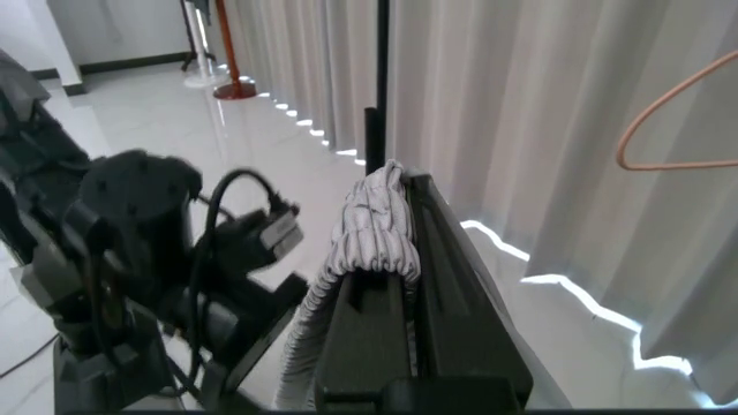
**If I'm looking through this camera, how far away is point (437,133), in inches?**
63.6 inches

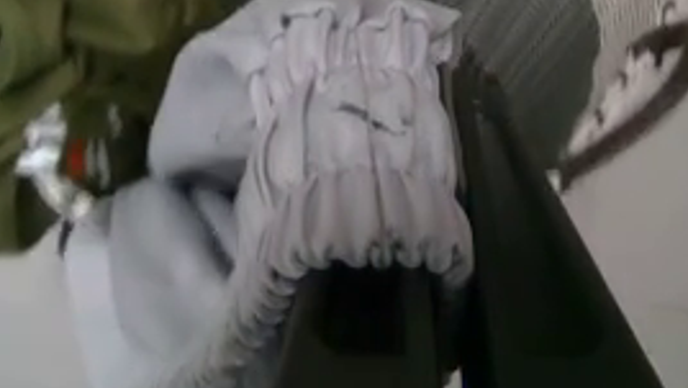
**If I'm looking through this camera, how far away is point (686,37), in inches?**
18.4 inches

